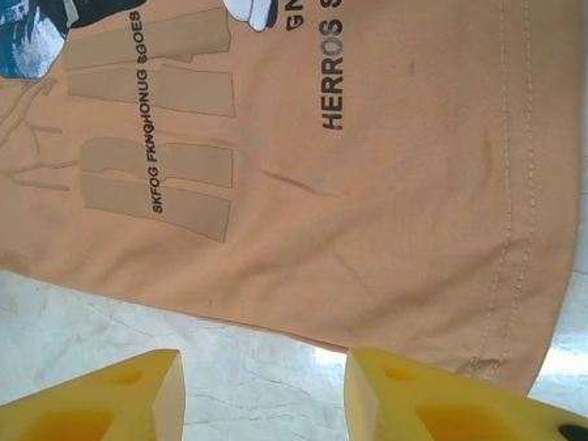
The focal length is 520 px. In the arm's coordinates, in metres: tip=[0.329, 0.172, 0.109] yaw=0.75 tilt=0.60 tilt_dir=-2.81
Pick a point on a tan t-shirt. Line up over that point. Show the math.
Tan t-shirt: at (295, 123)
Going straight down, the gripper lands at: (413, 228)
Gap right in the picture ≈ -0.044 m
Gap up in the picture ≈ 0.033 m
Picture right, in the arm's axes = (cos(yaw), sin(yaw)) = (cos(0.75), sin(0.75)) = (0.732, 0.682)
Picture up, in the arm's axes = (-sin(yaw), cos(yaw)) = (-0.682, 0.732)
Move = gap right × picture right + gap up × picture up = -0.044 × (0.732, 0.682) + 0.033 × (-0.682, 0.732) = (-0.055, -0.006) m
Goal = tip + move = (0.329, 0.172) + (-0.055, -0.006) = (0.274, 0.166) m
Distance to move = √((-0.055)² + (-0.006)²) = 0.055 m
Lined up before the move (within 0.02 m)? 0.055 ≥ 0.02, so no
